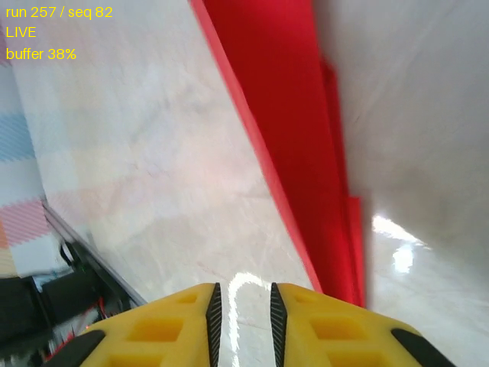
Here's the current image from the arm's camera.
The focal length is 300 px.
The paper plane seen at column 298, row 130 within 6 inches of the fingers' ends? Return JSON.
{"value": true}
